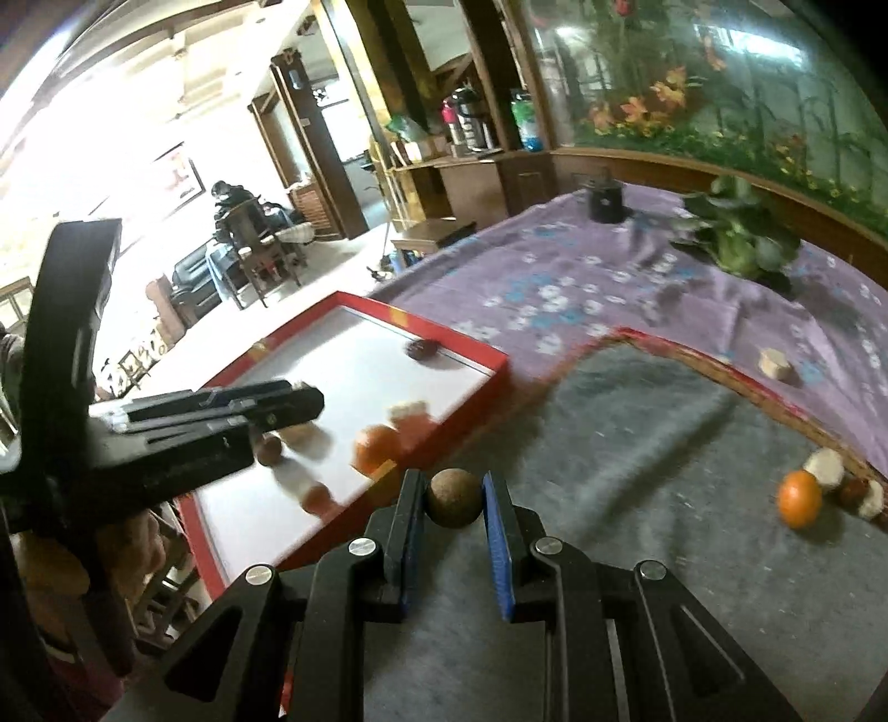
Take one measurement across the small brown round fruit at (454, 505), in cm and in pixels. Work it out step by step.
Physical span: about 2.1 cm
Endpoints: (454, 468), (454, 529)
Span in pixels = 529 - 468 = 61 px
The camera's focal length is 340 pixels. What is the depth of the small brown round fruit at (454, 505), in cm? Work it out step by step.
Distance = focal length * physical span / span in pixels = 340 * 2.1 / 61 = 11.7 cm
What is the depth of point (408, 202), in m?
1.95
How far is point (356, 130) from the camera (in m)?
3.26
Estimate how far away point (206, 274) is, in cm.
323.3
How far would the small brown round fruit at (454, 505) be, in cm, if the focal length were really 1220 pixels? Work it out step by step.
Distance = focal length * physical span / span in pixels = 1220 * 2.1 / 61 = 42.0 cm
